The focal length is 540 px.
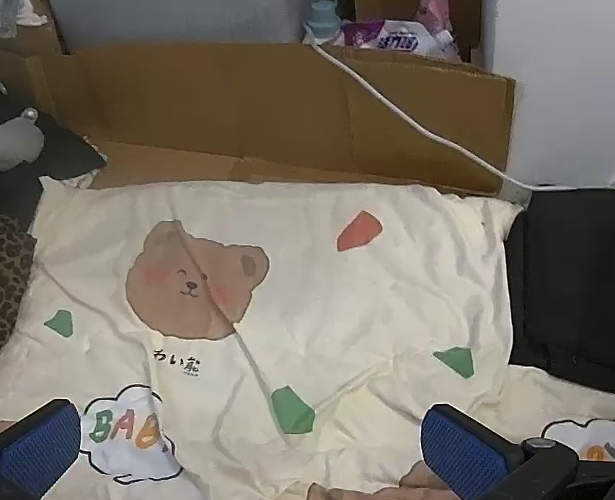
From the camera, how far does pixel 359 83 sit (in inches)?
29.94

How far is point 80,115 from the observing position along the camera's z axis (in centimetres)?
101.6

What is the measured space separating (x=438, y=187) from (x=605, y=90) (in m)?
0.309

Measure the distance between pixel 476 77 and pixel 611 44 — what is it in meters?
0.195

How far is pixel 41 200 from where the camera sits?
846 mm

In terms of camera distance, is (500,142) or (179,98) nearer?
(500,142)

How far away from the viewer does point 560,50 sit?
2.041ft

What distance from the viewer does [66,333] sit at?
2.338ft

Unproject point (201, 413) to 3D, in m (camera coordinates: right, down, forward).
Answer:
(-0.125, 0.193, 0.614)

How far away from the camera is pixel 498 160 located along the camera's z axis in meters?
0.765

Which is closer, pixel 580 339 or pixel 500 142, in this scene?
pixel 580 339

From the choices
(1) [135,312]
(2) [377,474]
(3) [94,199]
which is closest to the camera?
(2) [377,474]

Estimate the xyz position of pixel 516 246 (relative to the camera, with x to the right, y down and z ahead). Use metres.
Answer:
(0.288, -0.008, 0.708)

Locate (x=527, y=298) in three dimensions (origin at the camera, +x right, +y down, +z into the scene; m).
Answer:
(0.281, 0.058, 0.648)

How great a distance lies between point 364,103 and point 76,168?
546mm

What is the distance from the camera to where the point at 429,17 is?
0.771m

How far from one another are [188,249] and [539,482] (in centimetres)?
74.9

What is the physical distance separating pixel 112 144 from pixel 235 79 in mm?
346

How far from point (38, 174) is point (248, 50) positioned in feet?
1.394

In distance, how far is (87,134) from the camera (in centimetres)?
105.2

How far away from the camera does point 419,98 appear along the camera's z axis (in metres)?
0.736

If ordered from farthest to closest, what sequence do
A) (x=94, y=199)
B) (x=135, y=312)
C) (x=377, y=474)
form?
(x=94, y=199) > (x=135, y=312) > (x=377, y=474)

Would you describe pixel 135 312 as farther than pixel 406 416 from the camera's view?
Yes
